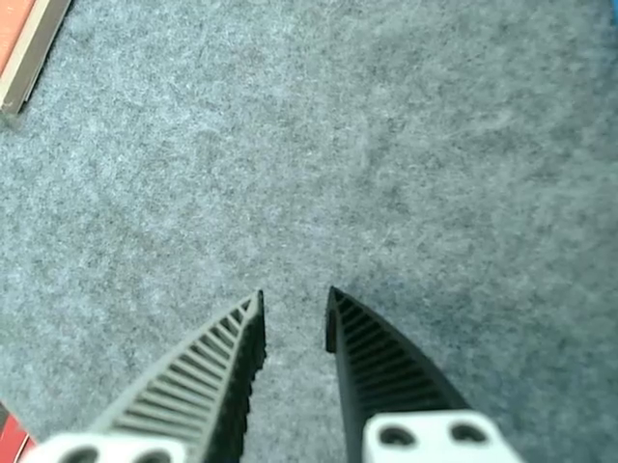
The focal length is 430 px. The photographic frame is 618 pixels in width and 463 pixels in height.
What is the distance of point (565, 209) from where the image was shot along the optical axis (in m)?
0.128

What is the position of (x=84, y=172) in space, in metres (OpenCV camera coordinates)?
(-0.100, -0.027, 0.196)

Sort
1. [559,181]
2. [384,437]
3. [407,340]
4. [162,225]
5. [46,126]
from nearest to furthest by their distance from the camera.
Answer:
[384,437], [407,340], [559,181], [162,225], [46,126]

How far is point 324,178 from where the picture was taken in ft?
0.513

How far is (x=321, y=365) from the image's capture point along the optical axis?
0.487 ft

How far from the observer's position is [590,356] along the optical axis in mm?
122

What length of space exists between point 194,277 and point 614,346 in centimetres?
13.9

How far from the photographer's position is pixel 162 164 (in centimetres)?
18.2

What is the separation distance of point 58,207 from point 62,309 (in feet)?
0.149

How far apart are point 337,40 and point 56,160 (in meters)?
0.138

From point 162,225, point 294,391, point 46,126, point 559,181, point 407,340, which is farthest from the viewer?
point 46,126

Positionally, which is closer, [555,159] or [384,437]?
[384,437]

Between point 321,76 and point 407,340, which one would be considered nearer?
point 407,340

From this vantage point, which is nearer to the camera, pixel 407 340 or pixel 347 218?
pixel 407 340

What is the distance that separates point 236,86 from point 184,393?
4.95 inches

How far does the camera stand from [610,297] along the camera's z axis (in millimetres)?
122

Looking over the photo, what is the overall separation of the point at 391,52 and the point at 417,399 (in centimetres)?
11.8

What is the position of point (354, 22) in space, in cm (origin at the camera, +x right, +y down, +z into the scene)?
(1.7, -7.7, 16.0)

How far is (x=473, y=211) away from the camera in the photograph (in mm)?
137

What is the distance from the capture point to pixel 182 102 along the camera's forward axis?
0.599 ft

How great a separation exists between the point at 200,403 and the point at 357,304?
0.051m

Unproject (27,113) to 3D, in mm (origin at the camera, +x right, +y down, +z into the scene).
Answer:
(-136, -58, 212)

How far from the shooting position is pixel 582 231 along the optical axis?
12.6 centimetres
